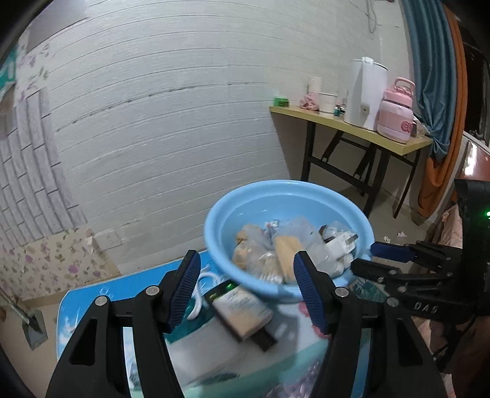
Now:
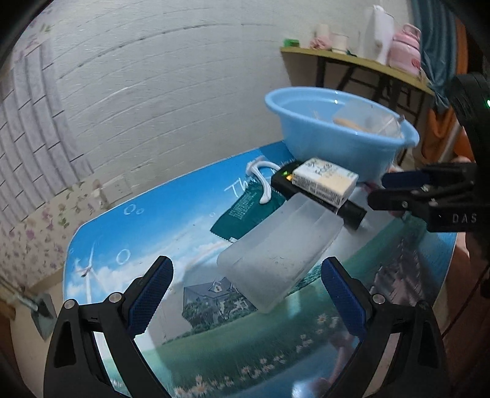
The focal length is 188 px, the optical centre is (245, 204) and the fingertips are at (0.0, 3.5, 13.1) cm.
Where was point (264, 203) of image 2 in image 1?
[190, 319]
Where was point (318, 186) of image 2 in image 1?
[228, 322]
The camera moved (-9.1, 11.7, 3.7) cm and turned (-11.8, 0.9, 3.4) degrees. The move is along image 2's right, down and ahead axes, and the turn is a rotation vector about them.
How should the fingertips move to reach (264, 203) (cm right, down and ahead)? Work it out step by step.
In image 1: (190, 319)
Lens distortion: too large to triangulate
Depth by eye ≈ 20.7 cm
Right of the camera = (x − centre x) × depth / focal length = (264 − 245) × 20.7 / 188 = 2.1 cm
Down from the camera = (y − centre y) × depth / focal length = (203 − 204) × 20.7 / 188 = -0.1 cm
From the fingertips = (right, down, depth) − fingertips = (2.1, -0.1, 20.7) − (0.0, 3.5, 13.1) = (2.1, -3.6, 7.6) cm
Between the fingers? no
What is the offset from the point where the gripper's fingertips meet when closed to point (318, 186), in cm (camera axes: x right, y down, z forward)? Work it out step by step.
In image 1: (228, 322)
Lens distortion: too large to triangulate
Depth by eye ≈ 18.4 cm
Right of the camera ≈ 7.5 cm
Down from the camera ≈ -1.9 cm
From the fingertips = (right, down, depth) − fingertips = (7.5, -1.9, 18.4) − (0.0, 3.5, 13.1) = (7.5, -5.4, 5.3) cm
Between the fingers? no
